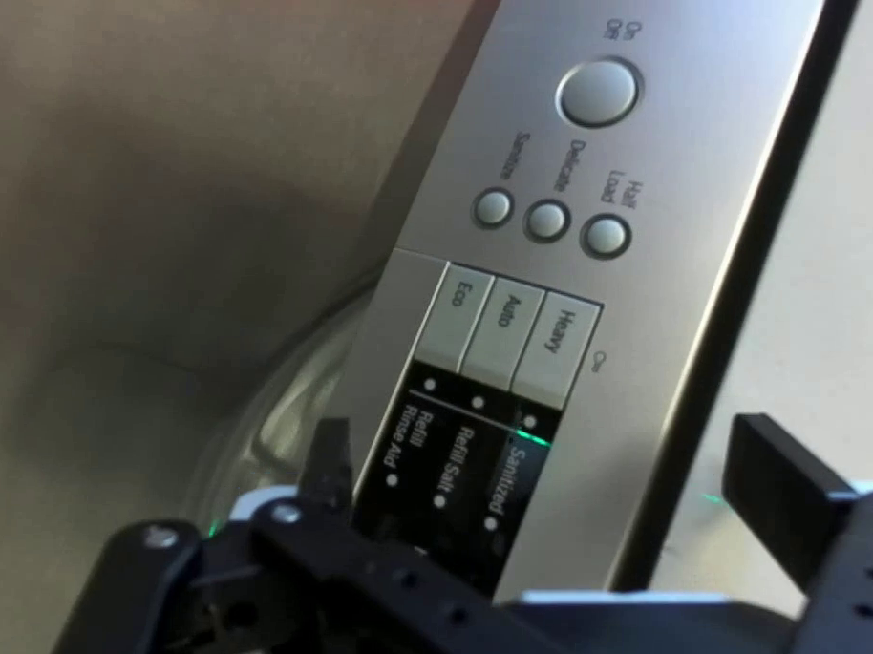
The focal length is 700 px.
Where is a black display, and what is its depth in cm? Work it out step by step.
Position in the image: (452, 474)
Edges: (377, 446), (526, 504)
Size in pixels = √((526 − 377)² + (504 − 446)²) = 160 px
Actual size ≈ 4.4 cm
Depth = focal length × actual size ÷ size in pixels = 700 × 4.4 ÷ 160 = 19.3 cm
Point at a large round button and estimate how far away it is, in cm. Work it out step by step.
Position in the image: (601, 84)
Edges: (560, 100), (637, 87)
Size in pixels = √((637 − 560)² + (100 − 87)²) = 78 px
Actual size ≈ 2.1 cm
Depth = focal length × actual size ÷ size in pixels = 700 × 2.1 ÷ 78 = 18.8 cm
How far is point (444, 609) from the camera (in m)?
0.085
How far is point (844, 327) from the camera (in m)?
0.164
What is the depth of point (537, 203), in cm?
19.9
